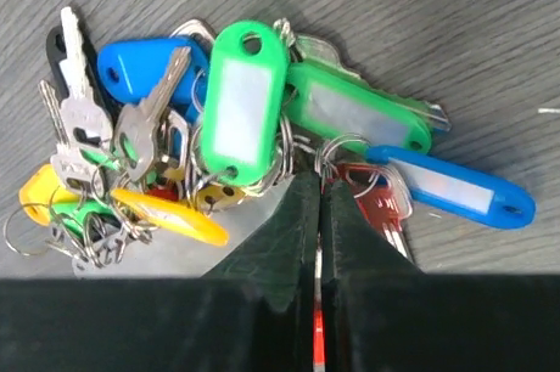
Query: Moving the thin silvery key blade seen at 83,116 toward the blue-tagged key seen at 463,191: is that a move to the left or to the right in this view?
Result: Right
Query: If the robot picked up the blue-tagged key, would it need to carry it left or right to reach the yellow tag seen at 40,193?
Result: Left
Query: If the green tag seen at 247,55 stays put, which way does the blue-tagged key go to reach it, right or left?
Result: Left
